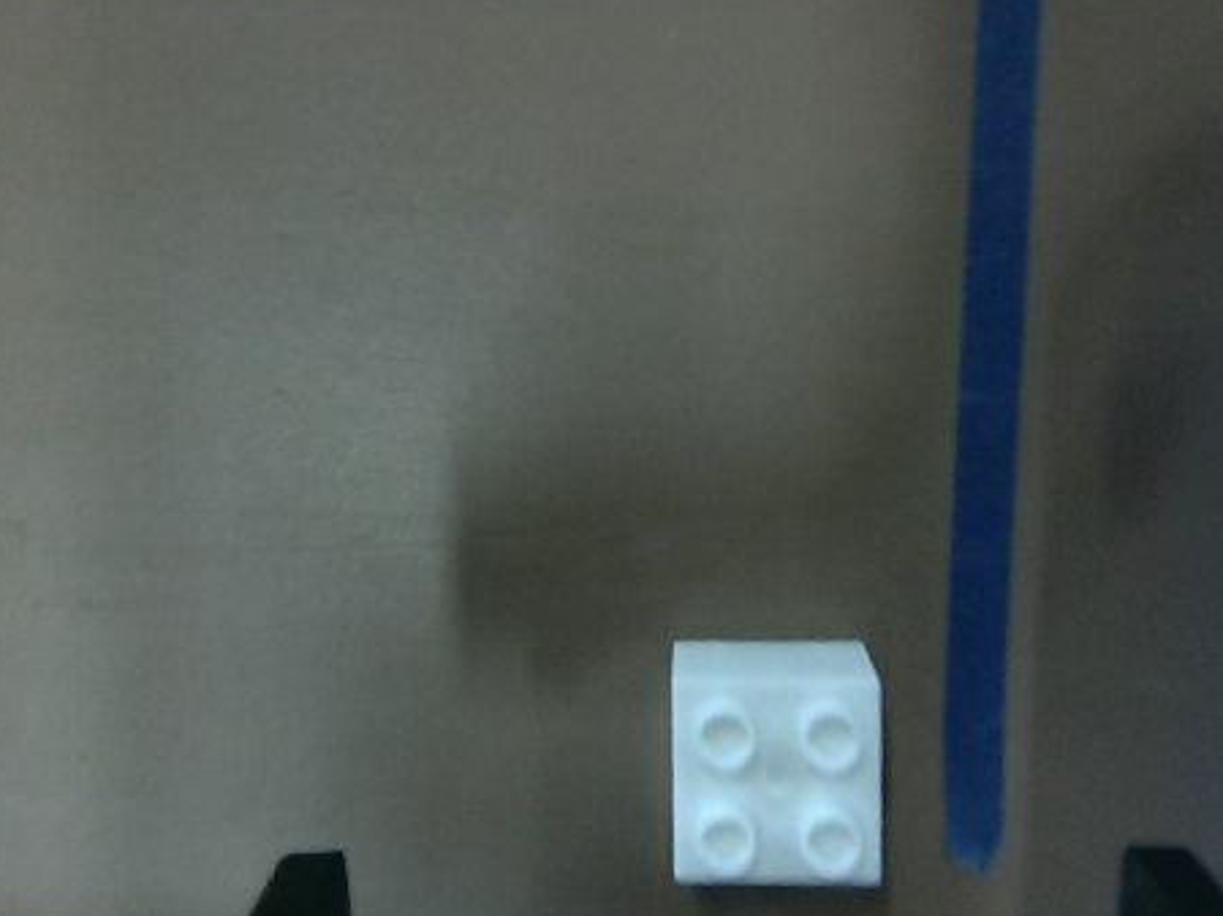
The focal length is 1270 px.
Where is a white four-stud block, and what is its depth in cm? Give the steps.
Position in the image: (778, 721)
Edges: (672, 763), (879, 763)
Span in the image = 879 - 672 = 207 px
Real span ≈ 3.3 cm
Distance from the camera = focal length · real span / span in the image = 1270 · 3.3 / 207 = 20.2 cm
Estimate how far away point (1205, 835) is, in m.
0.220
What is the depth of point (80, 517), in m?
0.224
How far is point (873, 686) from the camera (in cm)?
20.5
